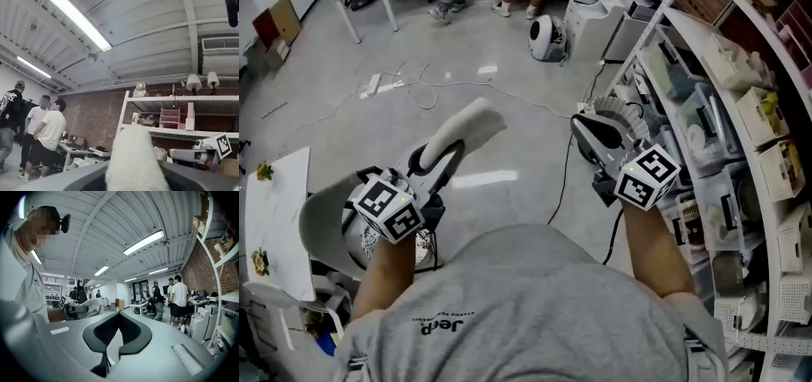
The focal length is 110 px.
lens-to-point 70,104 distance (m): 4.0
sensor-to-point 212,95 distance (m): 1.1
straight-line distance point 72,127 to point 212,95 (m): 3.7
